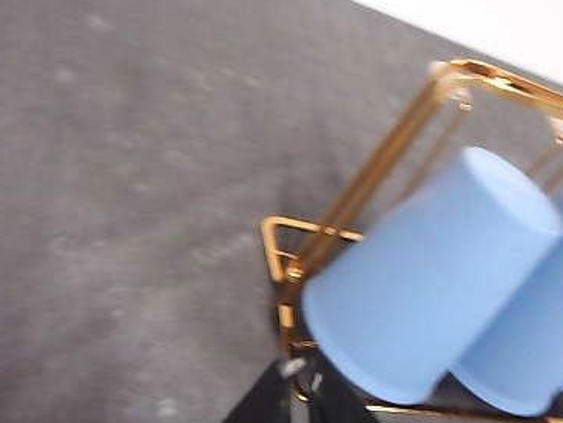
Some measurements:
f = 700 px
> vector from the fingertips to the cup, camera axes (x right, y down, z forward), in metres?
[0.057, 0.000, 0.185]
